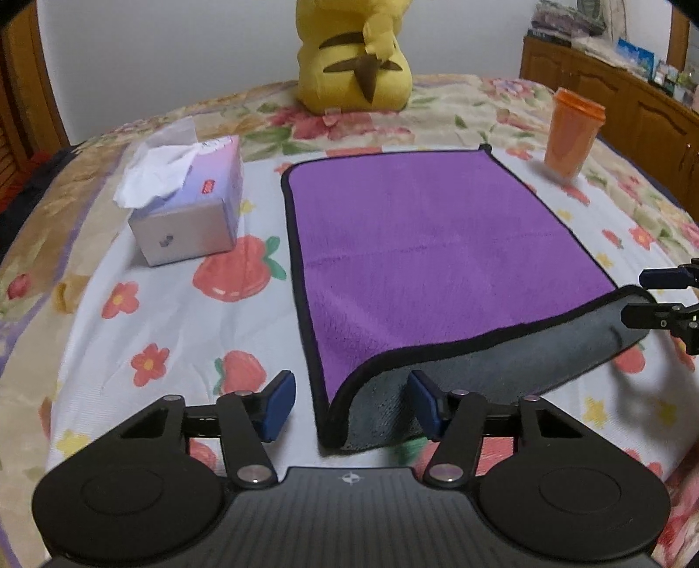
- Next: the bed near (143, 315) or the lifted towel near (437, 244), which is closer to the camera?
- The bed
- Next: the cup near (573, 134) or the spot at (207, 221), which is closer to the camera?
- The spot at (207, 221)
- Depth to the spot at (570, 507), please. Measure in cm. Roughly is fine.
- Approx. 4cm
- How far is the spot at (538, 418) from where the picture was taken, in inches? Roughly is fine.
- Approx. 3in
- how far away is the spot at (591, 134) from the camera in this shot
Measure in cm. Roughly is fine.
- Approx. 31cm
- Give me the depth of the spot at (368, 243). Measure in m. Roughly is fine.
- Approx. 0.27m
